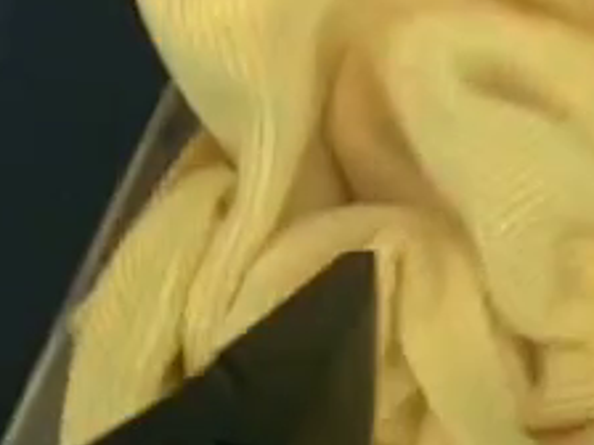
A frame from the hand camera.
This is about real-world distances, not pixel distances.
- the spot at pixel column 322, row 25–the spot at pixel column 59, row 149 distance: 14.2 centimeters
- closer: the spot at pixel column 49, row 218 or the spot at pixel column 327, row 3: The spot at pixel column 327, row 3
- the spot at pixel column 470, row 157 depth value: 12.8 centimeters
